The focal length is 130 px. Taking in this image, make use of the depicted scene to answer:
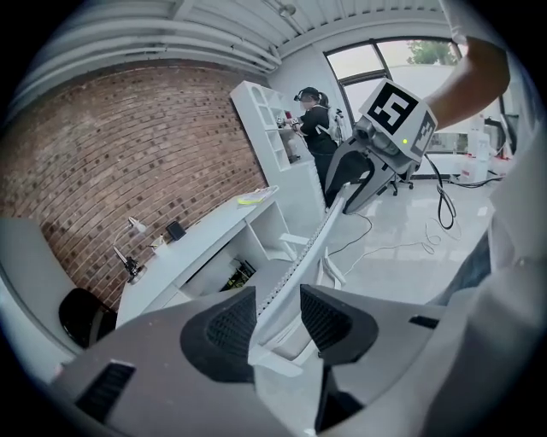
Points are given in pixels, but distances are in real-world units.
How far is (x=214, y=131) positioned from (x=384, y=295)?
2.023 meters

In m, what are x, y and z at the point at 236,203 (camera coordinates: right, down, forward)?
(-0.308, -0.125, 0.994)

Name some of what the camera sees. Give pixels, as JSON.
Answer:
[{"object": "person", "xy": [314, 120]}]

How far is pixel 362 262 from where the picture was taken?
907mm

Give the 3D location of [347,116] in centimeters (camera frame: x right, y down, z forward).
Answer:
(124.6, -177.7, 168.6)

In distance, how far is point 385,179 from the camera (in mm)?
136

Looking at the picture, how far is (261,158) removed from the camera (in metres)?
1.478

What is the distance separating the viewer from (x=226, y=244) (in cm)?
110.1

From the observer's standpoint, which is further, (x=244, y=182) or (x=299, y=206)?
(x=299, y=206)

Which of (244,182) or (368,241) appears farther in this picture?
(244,182)

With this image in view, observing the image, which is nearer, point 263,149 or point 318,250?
point 318,250

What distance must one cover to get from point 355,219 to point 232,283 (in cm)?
153.8

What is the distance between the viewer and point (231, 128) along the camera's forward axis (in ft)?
4.098

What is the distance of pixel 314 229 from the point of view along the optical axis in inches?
60.48

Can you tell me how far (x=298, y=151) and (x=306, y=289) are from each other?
235.0cm

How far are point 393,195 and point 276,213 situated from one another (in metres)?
1.690

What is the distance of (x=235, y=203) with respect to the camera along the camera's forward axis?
1006 millimetres

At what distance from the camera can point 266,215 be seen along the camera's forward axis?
1.109 meters
